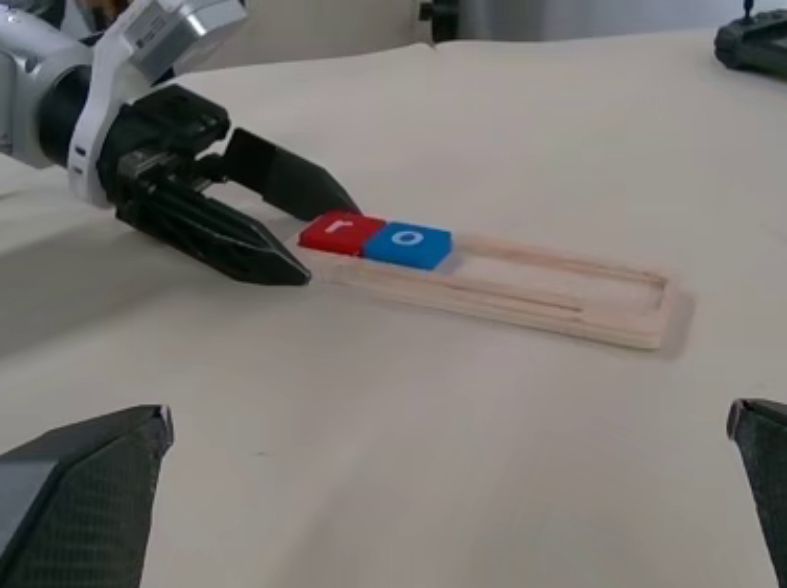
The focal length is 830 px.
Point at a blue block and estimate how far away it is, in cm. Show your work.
Position in the image: (399, 245)
Edges: (373, 238), (448, 253)
Span in the image = sqrt((448 - 373)^2 + (253 - 238)^2) = 76 px
Real span ≈ 3.5 cm
Distance = focal length * real span / span in the image = 830 * 3.5 / 76 = 38.2 cm
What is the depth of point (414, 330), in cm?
32.9
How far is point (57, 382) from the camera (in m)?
0.30
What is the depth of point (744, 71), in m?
0.69
